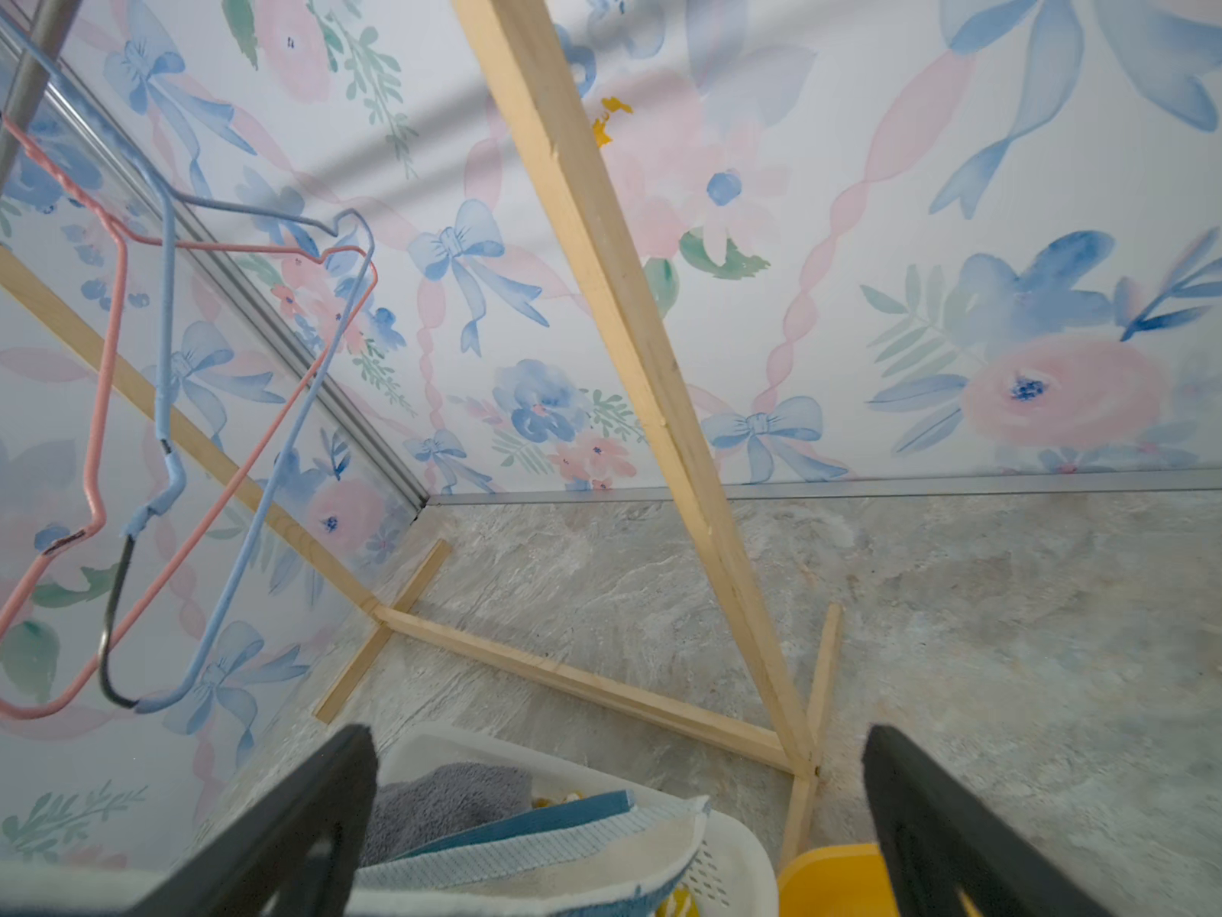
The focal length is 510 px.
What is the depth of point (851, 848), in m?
0.326
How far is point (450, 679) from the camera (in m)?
0.634
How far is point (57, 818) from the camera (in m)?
0.589
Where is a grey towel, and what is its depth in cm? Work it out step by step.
Location: (467, 794)
Edge pixels: (428, 774), (449, 833)
Size in pixels = sqrt((449 - 428)^2 + (833 - 774)^2) = 63 px
True size: about 4.2 cm
Depth = focal length * true size / size in pixels = 510 * 4.2 / 63 = 34.0 cm
